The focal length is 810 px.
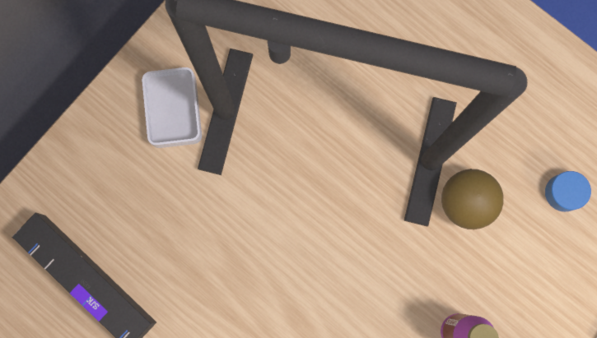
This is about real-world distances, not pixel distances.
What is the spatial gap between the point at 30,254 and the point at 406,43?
56.2cm

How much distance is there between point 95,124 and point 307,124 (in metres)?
0.27

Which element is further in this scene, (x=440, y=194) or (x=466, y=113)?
(x=440, y=194)

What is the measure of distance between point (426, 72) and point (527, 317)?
0.48 metres

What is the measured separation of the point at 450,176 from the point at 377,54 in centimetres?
42.6

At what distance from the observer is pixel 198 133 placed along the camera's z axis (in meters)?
1.00

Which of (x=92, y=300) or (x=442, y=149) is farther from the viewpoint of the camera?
(x=92, y=300)

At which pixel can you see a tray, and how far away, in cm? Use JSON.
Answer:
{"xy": [171, 108], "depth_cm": 102.4}

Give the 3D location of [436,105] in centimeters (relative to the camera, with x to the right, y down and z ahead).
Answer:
(17.2, -7.9, 101.5)

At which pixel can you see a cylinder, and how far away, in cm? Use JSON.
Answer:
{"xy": [568, 191], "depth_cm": 98.2}

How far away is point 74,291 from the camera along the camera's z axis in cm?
95.3

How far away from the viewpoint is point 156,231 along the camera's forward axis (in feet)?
3.29

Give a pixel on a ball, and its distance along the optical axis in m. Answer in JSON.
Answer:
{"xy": [472, 199], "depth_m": 0.937}

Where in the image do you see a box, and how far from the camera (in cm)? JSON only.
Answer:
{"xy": [84, 280], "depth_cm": 95.5}

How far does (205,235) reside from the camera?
3.292 feet

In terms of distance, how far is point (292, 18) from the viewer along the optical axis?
623 millimetres

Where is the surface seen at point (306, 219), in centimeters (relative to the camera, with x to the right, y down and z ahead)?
(1.0, 6.3, 100.6)

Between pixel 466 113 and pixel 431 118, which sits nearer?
pixel 466 113

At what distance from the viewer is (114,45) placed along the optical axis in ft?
4.09

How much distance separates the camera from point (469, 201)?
938 mm

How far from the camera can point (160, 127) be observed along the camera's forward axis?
102.1 cm
